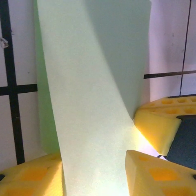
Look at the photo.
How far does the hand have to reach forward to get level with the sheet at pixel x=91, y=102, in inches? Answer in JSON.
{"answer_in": 1.1}
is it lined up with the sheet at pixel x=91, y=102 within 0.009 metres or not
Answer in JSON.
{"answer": false}
